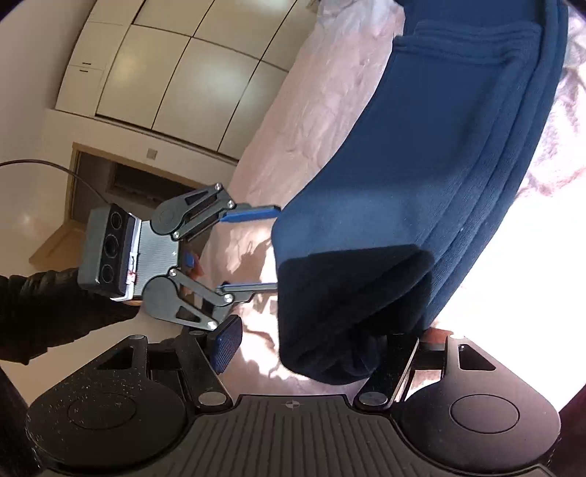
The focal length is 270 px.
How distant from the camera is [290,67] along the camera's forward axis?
175.0 centimetres

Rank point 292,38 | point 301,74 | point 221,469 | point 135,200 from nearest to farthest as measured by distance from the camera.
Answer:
point 221,469, point 301,74, point 292,38, point 135,200

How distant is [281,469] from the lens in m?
0.039

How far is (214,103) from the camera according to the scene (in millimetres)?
1819

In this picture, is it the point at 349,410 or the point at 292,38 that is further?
the point at 292,38

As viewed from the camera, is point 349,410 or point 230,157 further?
point 230,157

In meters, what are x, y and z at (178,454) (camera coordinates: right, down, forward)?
(-0.021, 0.039, 0.040)

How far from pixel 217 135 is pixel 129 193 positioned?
1539 millimetres

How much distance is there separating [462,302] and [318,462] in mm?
149

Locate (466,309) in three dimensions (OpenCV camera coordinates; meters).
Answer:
(0.114, 0.033, 0.142)

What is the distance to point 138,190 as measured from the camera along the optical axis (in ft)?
9.017

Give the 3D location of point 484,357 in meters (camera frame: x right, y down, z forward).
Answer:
(0.063, 0.032, 0.065)

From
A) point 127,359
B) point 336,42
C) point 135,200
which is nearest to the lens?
point 127,359

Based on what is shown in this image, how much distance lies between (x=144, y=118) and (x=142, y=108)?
93 millimetres

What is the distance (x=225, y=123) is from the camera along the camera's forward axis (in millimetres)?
1921

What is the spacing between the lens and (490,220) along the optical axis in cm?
12.6

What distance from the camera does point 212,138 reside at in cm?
196.5

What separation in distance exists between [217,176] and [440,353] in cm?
225.2

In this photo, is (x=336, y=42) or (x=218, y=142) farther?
(x=218, y=142)

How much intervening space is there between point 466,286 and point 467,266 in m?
0.015

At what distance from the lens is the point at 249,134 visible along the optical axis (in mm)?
1995

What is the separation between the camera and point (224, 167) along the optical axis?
209.3 centimetres

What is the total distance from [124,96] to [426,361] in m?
2.481
